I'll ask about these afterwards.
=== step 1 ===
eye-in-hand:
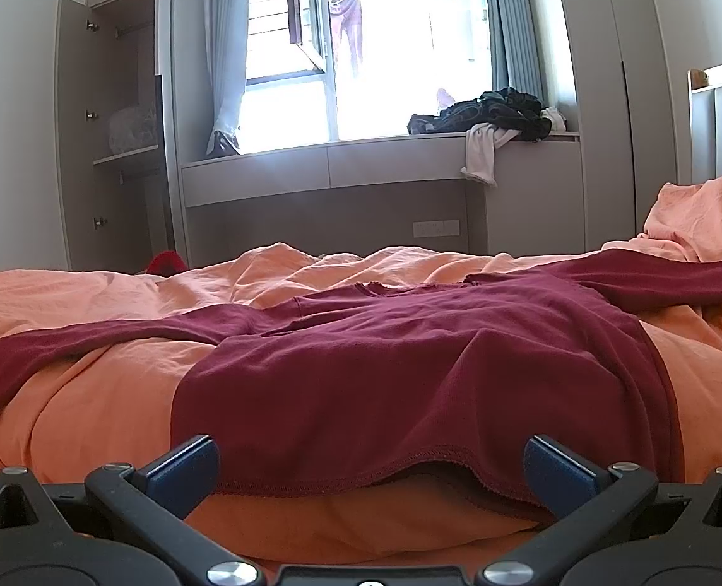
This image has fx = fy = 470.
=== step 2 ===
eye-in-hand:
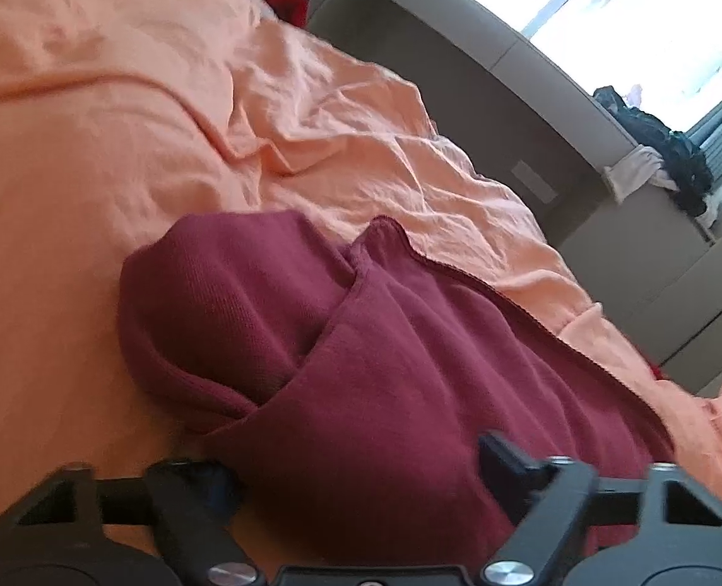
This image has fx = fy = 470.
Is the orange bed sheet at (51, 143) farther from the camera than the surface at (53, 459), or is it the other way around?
The orange bed sheet at (51, 143)
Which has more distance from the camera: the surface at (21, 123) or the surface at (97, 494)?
The surface at (21, 123)
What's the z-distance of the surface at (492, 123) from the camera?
2.10 metres
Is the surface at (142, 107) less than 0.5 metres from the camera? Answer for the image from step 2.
Yes
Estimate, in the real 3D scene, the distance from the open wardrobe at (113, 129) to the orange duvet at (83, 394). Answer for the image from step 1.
2.25 metres
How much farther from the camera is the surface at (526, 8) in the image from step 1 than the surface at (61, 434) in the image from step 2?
2.01 metres
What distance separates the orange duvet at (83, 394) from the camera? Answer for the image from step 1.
0.34 metres
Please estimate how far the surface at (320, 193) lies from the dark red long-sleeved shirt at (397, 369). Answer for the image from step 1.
2.26 metres
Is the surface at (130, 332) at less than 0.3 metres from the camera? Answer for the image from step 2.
Yes
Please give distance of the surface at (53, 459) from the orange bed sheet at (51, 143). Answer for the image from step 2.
0.12 metres
